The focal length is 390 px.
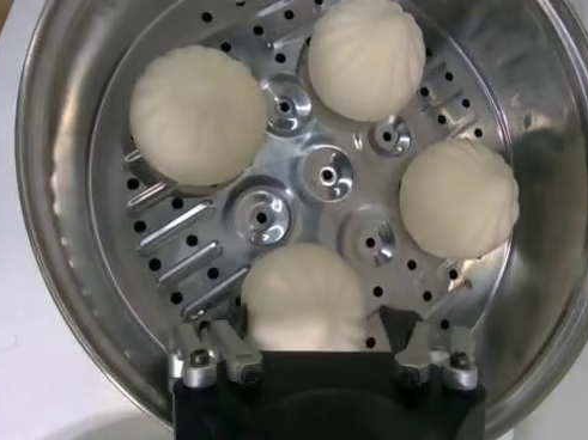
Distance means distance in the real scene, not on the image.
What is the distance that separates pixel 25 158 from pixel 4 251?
0.24 meters

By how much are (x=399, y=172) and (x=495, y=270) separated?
9.3cm

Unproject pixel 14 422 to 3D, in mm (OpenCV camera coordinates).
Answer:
(-231, 168, 323)

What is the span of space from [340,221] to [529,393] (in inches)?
5.21

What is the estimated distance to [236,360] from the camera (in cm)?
14.6

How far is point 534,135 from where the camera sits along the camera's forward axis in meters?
0.25

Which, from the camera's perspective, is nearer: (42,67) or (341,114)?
(42,67)

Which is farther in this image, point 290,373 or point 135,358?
point 135,358

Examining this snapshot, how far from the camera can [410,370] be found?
0.481 feet

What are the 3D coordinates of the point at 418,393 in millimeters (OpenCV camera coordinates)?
(45, 63, 141)

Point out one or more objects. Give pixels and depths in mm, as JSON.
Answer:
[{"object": "steamer", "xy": [581, 239], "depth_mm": 213}]

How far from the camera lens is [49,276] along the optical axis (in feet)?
0.48

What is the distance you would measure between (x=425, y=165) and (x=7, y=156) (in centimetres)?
35.2

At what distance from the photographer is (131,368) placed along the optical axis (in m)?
0.15

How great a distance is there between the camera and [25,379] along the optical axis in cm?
32.9

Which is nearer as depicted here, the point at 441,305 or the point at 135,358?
the point at 135,358

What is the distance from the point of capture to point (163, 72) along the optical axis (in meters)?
0.20

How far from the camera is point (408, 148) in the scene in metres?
0.26
